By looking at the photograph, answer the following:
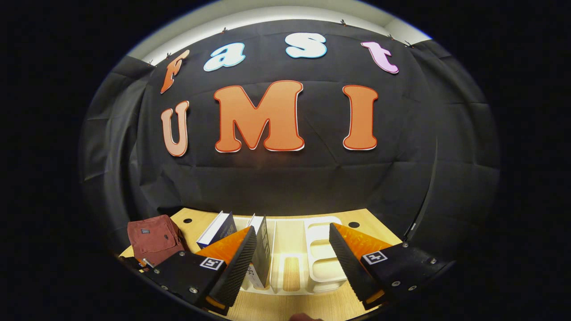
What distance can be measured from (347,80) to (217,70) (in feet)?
2.06

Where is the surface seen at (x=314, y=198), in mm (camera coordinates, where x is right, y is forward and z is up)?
(134, 640, -180)

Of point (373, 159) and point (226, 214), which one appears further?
point (373, 159)

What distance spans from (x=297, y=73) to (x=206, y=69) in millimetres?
508

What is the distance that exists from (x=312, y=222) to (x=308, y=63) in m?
0.70

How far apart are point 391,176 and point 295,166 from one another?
0.52 m

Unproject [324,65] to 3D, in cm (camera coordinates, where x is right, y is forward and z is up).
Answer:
(17.2, 47.7, 49.5)

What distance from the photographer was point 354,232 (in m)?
0.11

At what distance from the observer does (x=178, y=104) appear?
1.821ft

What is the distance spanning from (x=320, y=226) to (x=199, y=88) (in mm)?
855

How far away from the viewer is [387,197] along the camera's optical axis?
641 millimetres

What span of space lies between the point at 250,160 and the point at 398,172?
0.75m

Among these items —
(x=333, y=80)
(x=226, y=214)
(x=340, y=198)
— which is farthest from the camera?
(x=340, y=198)

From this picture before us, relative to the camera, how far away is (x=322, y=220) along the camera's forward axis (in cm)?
37.7

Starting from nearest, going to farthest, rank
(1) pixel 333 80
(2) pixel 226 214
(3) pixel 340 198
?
(2) pixel 226 214 < (1) pixel 333 80 < (3) pixel 340 198

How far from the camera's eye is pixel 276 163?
58.6 cm

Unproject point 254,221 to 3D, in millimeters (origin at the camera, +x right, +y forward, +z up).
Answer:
(-76, 315, -158)

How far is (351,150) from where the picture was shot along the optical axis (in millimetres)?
559

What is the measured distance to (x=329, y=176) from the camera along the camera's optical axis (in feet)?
1.96

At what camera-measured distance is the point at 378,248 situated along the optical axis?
0.250 feet

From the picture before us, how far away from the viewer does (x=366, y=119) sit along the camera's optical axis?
51.8cm

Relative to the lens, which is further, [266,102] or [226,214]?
[266,102]

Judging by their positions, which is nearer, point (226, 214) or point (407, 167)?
point (226, 214)
